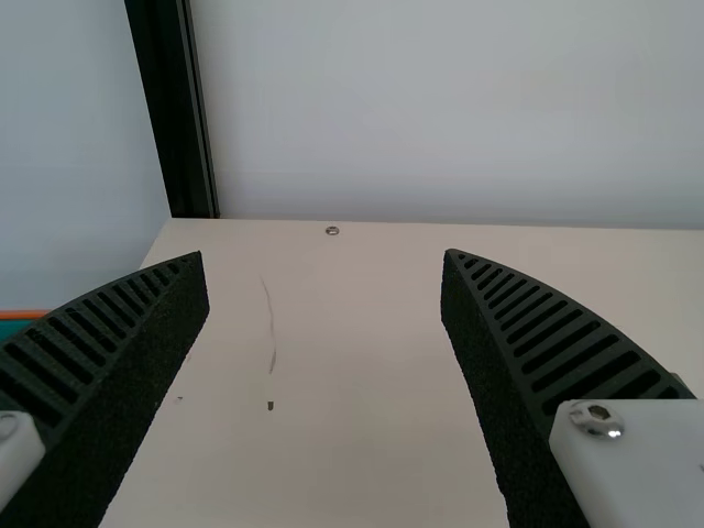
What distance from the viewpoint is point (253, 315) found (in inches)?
13.42

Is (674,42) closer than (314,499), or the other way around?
(314,499)

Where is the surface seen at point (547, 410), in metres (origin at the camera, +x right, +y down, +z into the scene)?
(0.036, 0.028, 0.078)

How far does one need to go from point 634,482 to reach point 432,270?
1.135 feet

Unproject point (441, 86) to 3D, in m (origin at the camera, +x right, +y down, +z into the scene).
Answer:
(0.089, -0.170, 0.425)

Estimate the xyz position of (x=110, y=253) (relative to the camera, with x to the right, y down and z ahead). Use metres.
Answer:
(-0.297, -0.004, 0.524)

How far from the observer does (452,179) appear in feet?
1.59

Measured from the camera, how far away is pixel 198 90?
40.4 cm

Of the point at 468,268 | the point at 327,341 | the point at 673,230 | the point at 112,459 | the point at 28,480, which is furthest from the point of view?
the point at 673,230

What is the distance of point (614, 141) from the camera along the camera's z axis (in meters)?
0.46

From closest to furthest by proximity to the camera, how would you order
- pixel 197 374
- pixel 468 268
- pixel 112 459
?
pixel 112 459 < pixel 468 268 < pixel 197 374

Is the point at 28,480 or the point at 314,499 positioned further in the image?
the point at 314,499

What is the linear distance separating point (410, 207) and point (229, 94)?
231 mm

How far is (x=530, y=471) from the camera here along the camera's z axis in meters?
0.07

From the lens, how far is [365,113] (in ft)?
1.44

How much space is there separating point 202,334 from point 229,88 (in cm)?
24.6

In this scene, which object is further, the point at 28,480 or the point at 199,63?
the point at 199,63

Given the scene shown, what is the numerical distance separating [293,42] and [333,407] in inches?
12.75

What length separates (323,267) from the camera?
39.4cm

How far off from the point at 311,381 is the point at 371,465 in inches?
2.75

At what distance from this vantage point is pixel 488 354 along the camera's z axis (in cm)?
9.6

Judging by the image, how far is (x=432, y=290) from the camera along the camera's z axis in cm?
37.9

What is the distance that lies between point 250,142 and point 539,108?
30.3 cm
